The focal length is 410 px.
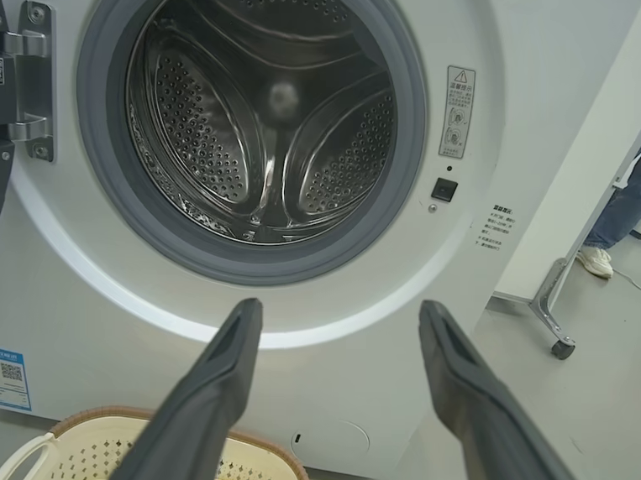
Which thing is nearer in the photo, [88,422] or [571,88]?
[571,88]

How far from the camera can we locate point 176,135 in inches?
16.97

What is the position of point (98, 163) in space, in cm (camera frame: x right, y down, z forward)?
(-21.1, -7.3, 40.4)

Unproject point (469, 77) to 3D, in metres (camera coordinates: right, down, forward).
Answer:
(0.133, -0.145, 0.369)

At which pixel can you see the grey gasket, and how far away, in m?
(102, 125), 0.389 m

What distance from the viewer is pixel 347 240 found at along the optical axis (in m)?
0.44

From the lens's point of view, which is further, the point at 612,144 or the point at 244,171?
the point at 612,144

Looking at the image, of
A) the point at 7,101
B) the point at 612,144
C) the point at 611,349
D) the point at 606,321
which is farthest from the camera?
the point at 606,321

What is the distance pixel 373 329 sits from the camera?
0.47 m

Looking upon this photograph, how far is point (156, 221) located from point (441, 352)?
0.40 m

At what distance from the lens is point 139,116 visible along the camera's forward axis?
40.7 cm

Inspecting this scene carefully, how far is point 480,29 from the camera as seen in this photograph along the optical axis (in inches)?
13.65

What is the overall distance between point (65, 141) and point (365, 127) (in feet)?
0.94

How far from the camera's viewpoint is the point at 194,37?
15.43 inches

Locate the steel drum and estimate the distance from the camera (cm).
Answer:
(263, 110), 42.4 cm

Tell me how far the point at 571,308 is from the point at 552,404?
2.141ft

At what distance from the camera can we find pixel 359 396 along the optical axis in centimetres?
51.3

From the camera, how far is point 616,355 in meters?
1.18

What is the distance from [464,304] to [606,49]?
0.27 metres
